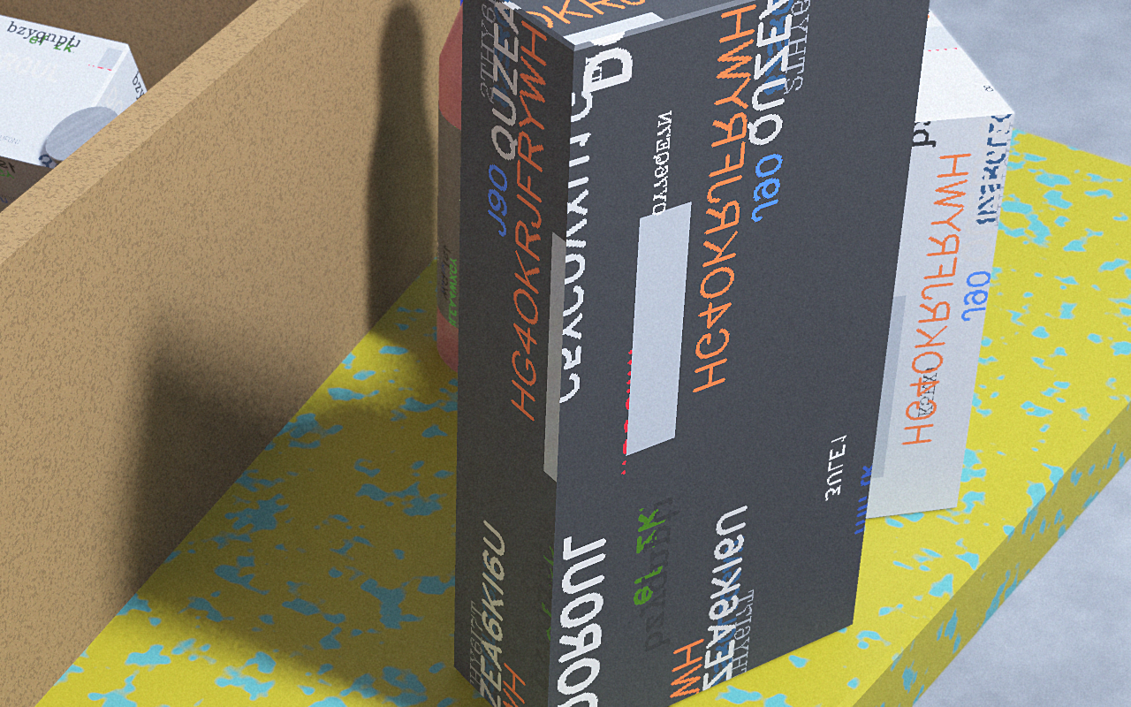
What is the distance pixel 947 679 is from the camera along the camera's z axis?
1.60 meters

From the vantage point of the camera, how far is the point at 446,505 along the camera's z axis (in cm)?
67.4

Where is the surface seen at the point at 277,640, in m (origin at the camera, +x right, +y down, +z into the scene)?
(-0.071, 0.070, 0.626)

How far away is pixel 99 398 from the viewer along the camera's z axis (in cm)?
59.6

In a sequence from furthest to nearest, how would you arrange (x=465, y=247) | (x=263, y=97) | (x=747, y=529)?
(x=263, y=97) → (x=747, y=529) → (x=465, y=247)

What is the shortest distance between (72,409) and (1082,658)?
1.14 meters

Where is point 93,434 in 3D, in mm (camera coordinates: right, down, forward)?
(-111, 19, 598)

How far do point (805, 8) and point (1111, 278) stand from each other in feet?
0.95

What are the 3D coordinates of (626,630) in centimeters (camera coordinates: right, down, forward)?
(1.4, 6.4, 58.6)

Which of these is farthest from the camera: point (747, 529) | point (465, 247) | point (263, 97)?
point (263, 97)

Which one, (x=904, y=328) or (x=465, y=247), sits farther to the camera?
(x=904, y=328)

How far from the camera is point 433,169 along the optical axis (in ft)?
2.50

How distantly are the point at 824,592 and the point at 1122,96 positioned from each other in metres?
1.72

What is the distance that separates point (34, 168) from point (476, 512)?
0.18 metres

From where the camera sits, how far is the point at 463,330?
563 mm

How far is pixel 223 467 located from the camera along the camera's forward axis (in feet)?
2.20

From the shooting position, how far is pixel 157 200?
600mm

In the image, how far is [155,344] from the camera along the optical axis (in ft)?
2.02

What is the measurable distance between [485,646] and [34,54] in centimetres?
22.1

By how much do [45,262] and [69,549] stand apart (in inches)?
3.10

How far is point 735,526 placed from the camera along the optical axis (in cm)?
59.1
